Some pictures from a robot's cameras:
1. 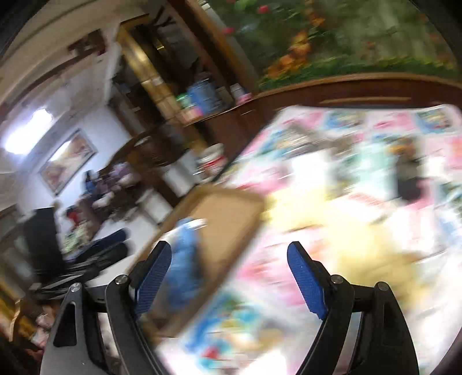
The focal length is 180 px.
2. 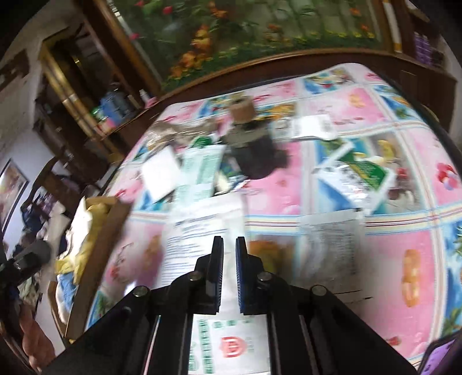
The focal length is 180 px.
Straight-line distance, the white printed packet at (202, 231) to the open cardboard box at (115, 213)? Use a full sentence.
The white printed packet at (202, 231) and the open cardboard box at (115, 213) are 0.190 m apart.
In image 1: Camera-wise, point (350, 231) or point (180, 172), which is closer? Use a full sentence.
Between point (350, 231) and point (180, 172), the one more in the foreground is point (350, 231).
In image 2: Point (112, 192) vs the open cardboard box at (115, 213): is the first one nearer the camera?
no
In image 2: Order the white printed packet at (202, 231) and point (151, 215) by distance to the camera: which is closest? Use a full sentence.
Between the white printed packet at (202, 231) and point (151, 215), the one that comes first in depth is the white printed packet at (202, 231).
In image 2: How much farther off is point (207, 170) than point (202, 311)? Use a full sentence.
Subtracting the depth of point (202, 311) from that of point (207, 170) gives 0.177 m.
